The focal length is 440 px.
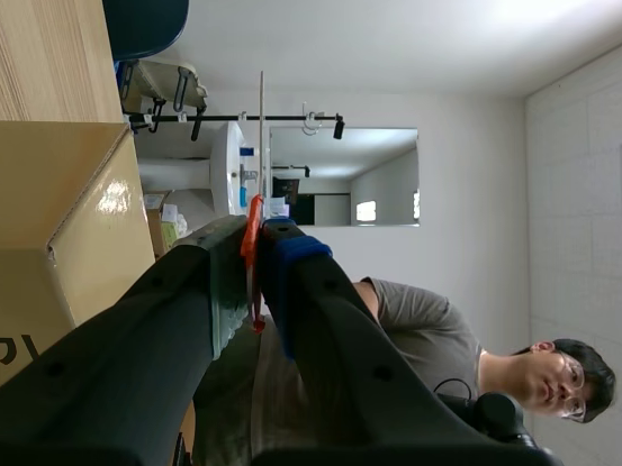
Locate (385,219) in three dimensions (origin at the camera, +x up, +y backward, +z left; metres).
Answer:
(0.094, -3.003, -0.501)

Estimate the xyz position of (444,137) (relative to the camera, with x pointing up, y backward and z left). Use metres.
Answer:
(0.571, -2.615, -0.795)

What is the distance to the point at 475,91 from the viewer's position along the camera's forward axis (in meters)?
2.548

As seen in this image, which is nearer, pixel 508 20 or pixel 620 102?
pixel 508 20

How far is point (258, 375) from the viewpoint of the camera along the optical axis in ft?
3.086

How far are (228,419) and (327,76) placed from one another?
1.897 meters

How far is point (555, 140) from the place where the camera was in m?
2.389

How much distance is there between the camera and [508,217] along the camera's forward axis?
263.5 cm

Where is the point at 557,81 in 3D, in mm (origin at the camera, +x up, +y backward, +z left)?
(820, -2353, -1326)

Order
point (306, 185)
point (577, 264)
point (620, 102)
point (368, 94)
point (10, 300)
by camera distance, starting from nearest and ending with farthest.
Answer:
point (10, 300), point (620, 102), point (577, 264), point (368, 94), point (306, 185)

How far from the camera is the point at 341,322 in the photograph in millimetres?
78

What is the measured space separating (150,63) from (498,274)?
220.9cm

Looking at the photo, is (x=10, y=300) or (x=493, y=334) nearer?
(x=10, y=300)

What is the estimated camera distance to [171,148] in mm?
2348

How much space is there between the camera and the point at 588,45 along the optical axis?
195.4 centimetres

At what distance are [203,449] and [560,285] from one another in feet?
7.014

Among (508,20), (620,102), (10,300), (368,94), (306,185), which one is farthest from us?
(306,185)

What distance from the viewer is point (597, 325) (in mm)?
2130

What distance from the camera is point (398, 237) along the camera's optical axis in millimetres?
2632

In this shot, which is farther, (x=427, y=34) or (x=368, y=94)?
(x=368, y=94)

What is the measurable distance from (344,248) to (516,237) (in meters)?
1.027

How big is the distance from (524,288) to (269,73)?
1928 mm

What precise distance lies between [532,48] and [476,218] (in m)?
0.992
